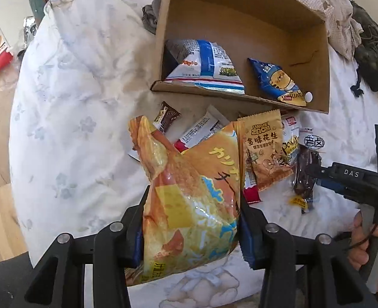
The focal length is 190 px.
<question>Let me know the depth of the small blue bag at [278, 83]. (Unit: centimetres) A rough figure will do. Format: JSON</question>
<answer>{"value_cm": 27}</answer>
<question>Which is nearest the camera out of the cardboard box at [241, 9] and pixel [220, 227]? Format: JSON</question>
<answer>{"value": "pixel [220, 227]"}</answer>
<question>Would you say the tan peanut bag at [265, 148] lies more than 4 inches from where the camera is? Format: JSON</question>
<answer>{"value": true}</answer>
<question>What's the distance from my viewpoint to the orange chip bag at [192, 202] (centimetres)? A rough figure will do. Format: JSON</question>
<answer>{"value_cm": 8}</answer>
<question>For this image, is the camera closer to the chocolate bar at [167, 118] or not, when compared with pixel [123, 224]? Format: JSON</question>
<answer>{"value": false}</answer>
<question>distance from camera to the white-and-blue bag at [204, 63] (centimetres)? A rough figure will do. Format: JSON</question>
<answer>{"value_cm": 20}</answer>
